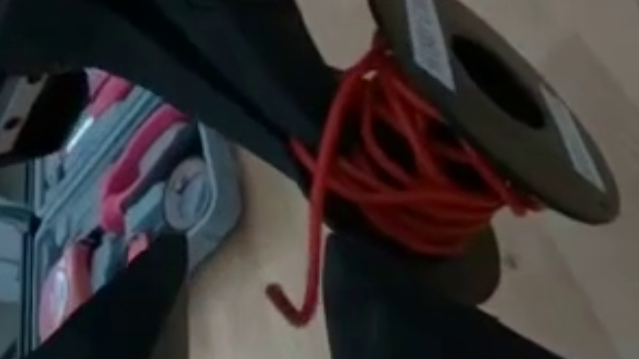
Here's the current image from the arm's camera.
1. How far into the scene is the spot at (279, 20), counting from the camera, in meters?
Roughly 0.147 meters.
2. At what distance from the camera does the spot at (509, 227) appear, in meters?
That's 0.255 meters.
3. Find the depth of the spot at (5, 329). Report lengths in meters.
2.565 meters, roughly.
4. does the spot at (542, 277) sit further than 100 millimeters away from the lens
yes
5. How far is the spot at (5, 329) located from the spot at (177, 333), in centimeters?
Just about 280.6 centimeters.
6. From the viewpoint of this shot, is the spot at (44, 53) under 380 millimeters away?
yes
